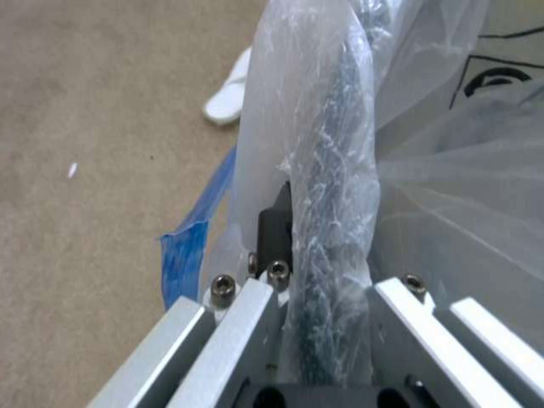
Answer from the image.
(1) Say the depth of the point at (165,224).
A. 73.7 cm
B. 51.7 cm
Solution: B
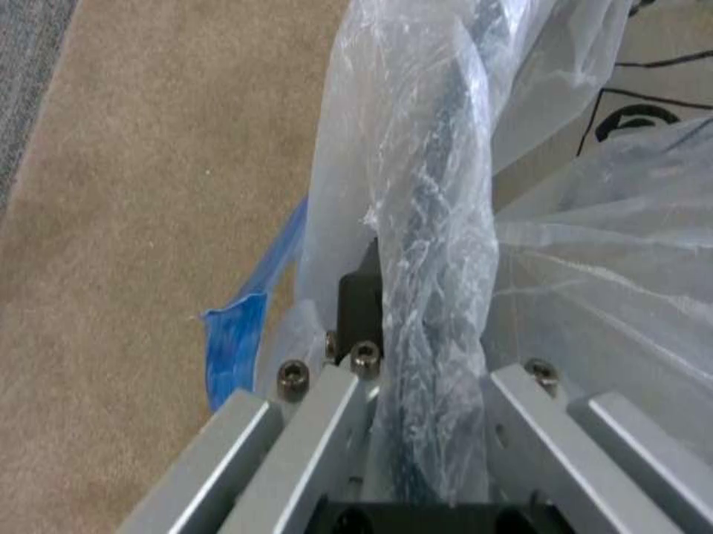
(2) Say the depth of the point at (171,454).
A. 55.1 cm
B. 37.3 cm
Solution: B
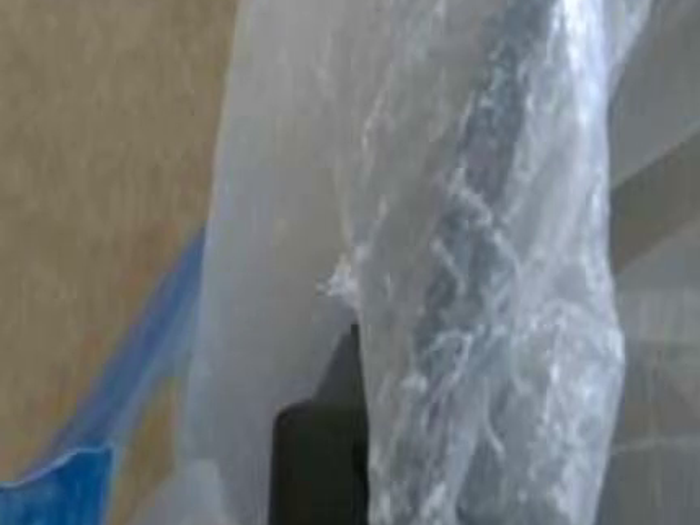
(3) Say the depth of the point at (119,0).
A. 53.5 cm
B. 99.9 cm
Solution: A
